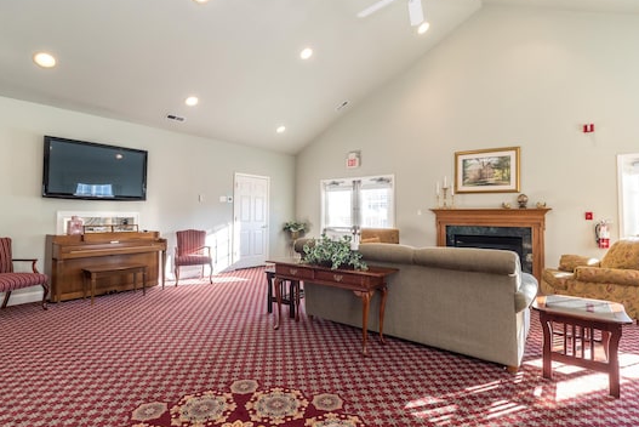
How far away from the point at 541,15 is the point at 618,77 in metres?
1.52

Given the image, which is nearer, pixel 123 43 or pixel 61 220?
pixel 123 43

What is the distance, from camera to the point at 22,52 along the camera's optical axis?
3.92 m

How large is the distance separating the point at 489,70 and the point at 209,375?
635 centimetres

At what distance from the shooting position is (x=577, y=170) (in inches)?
216

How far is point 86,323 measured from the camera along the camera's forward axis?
390cm

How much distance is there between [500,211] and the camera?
598 cm

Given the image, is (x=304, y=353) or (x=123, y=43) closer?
(x=304, y=353)

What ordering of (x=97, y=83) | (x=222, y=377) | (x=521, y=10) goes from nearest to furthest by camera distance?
(x=222, y=377) → (x=97, y=83) → (x=521, y=10)

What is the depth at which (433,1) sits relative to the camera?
556cm

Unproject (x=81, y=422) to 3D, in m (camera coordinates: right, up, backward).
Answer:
(-1.38, -1.21, -2.04)

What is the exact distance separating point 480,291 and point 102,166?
540 cm

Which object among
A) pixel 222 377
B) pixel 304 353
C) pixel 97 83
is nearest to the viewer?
pixel 222 377

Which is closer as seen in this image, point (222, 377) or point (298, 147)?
point (222, 377)

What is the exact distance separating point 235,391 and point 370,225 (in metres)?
5.58

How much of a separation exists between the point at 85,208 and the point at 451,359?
17.4 ft

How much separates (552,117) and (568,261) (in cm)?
227

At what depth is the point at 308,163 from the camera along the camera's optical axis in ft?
28.8

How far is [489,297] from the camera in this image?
114 inches

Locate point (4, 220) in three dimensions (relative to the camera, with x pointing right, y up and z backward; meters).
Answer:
(-4.13, -0.09, -4.49)

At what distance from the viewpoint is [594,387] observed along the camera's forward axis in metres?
2.65

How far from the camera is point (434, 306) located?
10.5 ft

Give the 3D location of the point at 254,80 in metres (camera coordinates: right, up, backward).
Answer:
(-1.08, 2.18, -5.73)
